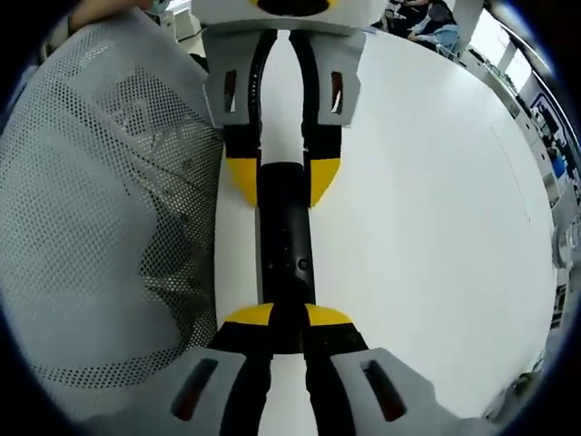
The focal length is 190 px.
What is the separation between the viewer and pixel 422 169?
169 millimetres

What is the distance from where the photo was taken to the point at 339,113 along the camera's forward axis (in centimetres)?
10.1

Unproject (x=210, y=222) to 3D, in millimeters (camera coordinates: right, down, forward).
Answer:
(-71, 4, 162)

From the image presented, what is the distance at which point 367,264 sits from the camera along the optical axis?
0.468 ft

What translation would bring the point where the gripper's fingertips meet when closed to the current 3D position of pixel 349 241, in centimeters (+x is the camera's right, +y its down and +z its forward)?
(3.8, -3.7, 2.1)

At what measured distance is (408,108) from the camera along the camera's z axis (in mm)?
201

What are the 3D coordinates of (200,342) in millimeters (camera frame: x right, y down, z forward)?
(-78, 110, 128)

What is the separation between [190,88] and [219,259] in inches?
7.10

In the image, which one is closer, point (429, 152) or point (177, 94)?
point (177, 94)

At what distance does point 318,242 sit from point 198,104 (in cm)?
19.1

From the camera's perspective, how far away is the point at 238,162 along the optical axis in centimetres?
12.4

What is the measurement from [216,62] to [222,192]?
0.363 feet

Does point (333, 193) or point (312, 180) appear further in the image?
point (333, 193)

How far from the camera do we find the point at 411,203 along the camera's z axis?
0.516 ft

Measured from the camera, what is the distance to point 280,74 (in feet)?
0.719

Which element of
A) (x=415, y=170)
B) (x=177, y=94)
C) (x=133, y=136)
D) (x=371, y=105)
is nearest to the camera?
(x=133, y=136)

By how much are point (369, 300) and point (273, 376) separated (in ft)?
0.332

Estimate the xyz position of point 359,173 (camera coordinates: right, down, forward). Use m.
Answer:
(0.067, -0.041, 0.167)

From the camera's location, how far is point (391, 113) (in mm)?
195

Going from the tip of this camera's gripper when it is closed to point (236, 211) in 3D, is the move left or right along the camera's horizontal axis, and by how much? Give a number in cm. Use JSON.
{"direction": "left", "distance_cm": 5.6}

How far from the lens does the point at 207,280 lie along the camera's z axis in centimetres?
14.9

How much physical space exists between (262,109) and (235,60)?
12.6cm

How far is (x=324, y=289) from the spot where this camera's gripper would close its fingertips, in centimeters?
1.9

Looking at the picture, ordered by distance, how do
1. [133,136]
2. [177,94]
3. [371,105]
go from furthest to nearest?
[371,105]
[177,94]
[133,136]

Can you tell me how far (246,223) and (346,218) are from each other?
0.272 ft

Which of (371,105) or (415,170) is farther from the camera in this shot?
(371,105)

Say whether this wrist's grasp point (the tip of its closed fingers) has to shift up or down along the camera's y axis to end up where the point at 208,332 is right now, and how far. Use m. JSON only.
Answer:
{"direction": "down", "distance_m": 0.045}
